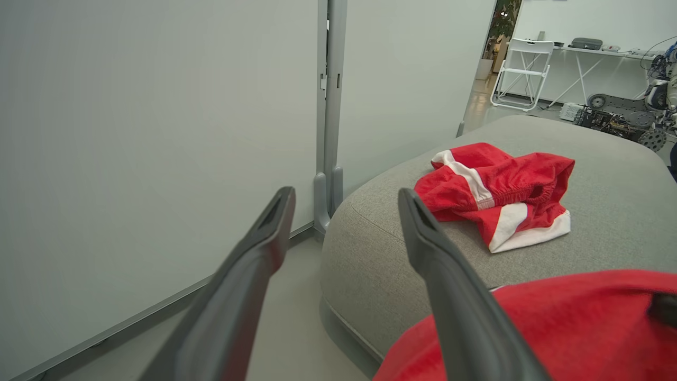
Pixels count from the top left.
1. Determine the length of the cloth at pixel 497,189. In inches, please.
About 9.2 inches.
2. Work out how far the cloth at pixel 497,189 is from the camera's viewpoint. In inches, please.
Close to 12.7 inches.
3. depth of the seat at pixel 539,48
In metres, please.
I'd say 2.616 metres.
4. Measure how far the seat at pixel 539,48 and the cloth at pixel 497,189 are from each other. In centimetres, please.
Just about 329.4 centimetres.
